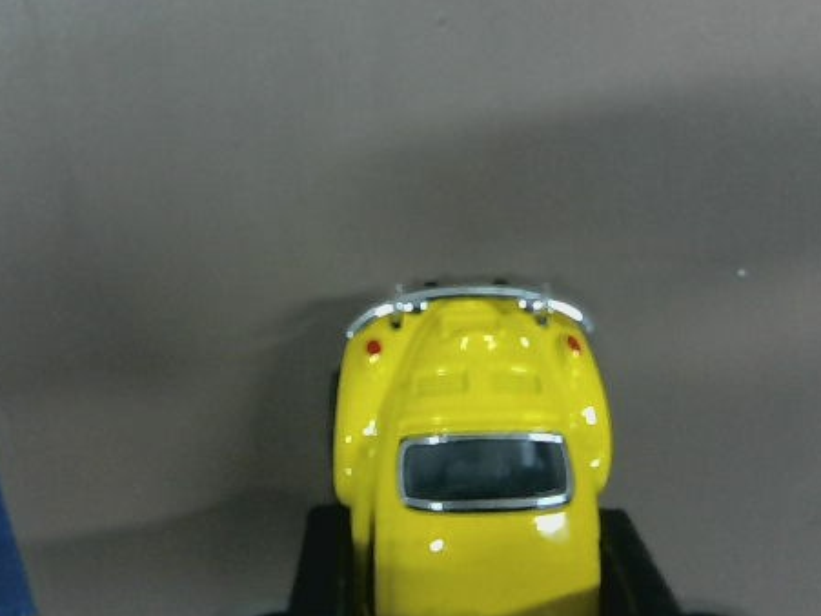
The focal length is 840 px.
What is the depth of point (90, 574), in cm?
17.1
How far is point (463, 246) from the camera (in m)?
0.16
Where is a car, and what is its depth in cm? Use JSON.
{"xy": [472, 491], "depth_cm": 12.3}
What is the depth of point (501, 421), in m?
0.12
